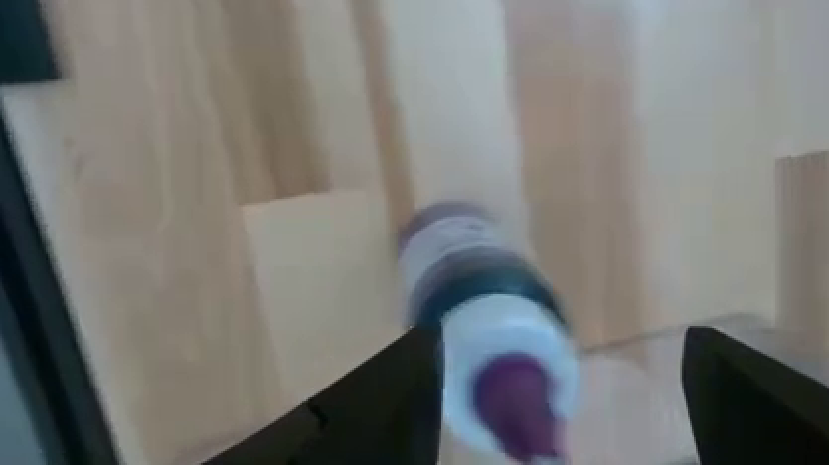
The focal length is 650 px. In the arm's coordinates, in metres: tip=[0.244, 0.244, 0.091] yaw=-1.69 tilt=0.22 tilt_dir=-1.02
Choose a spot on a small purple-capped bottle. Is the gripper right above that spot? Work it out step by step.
Small purple-capped bottle: at (474, 336)
Spot straight below the gripper: (554, 330)
Offset right in the picture ≈ -0.015 m
Offset up in the picture ≈ -0.001 m
Picture right, in the arm's axes = (cos(yaw), sin(yaw)) = (cos(-1.69), sin(-1.69)) = (-0.119, -0.993)
Picture up, in the arm's axes = (-sin(yaw), cos(yaw)) = (0.993, -0.119)
Move = offset right * picture right + offset up * picture up = -0.015 * (-0.119, -0.993) + (-0.001) * (0.993, -0.119) = (0.001, 0.015) m
Goal = tip + move = (0.244, 0.244) + (0.001, 0.015) = (0.245, 0.259) m
Length of the move = sqrt(0.001^2 + 0.015^2) = 0.015 m
Lined up (within 0.02 m)? 0.015 < 0.02, so yes
